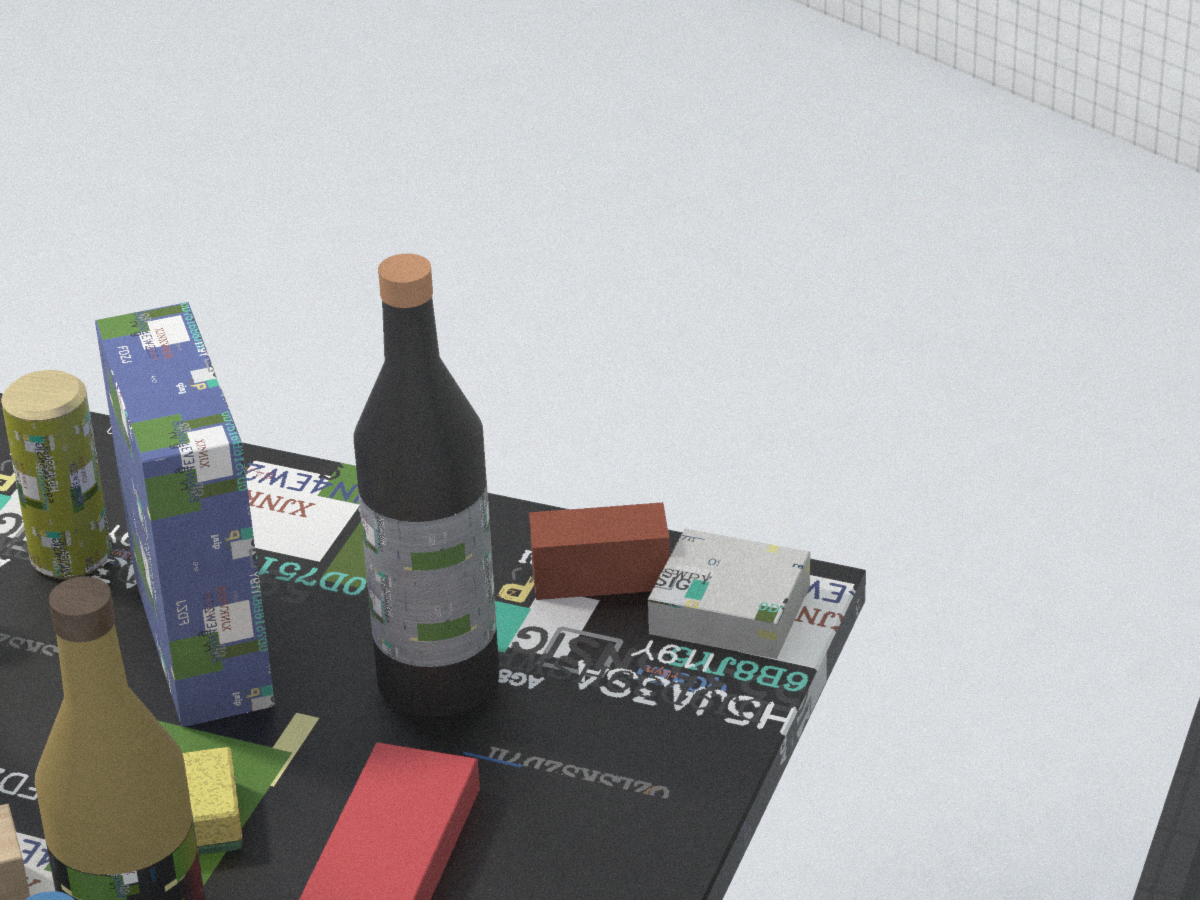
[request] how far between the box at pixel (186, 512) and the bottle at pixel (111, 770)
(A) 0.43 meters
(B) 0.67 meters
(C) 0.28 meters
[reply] C
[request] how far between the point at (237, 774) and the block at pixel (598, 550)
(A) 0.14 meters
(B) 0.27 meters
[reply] B
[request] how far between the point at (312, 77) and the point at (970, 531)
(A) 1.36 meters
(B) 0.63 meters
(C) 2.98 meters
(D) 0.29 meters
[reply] A
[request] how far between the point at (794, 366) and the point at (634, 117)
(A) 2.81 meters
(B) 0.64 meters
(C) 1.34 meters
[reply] B
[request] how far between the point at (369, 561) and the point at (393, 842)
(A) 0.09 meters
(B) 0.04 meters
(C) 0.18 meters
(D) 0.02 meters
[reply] C
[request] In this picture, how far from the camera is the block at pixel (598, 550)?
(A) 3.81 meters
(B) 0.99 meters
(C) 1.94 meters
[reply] C
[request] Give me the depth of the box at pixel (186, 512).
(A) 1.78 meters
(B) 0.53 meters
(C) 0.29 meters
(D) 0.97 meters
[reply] A
